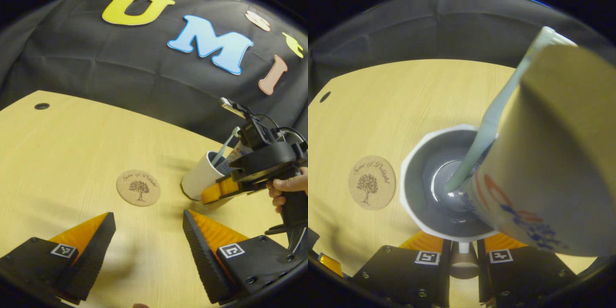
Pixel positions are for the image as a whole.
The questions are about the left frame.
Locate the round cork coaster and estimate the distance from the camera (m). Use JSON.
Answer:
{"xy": [138, 187], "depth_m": 0.297}

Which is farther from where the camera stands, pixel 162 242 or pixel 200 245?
pixel 162 242

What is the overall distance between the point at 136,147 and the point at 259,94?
755mm

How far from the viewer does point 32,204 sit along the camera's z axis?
169 mm

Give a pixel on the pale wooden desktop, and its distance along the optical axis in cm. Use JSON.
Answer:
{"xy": [51, 161], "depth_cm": 25.5}

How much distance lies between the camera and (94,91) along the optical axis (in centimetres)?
60.6

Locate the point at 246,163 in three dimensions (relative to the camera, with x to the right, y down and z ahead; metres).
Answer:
(0.114, 0.013, 0.151)

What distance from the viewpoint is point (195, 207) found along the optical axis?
31.5cm

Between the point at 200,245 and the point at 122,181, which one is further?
the point at 122,181

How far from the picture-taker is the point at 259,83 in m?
0.535

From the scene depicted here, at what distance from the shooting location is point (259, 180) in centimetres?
17.1

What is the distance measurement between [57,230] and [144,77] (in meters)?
0.688

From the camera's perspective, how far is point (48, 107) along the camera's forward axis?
39.4 centimetres

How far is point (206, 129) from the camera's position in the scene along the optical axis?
2.390ft

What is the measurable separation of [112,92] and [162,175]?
0.523m

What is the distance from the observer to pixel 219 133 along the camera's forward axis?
0.738 m

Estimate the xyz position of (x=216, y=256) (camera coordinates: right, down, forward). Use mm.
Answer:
(42, 76, 64)

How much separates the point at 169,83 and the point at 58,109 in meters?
0.492

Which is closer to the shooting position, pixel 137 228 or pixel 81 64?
pixel 137 228
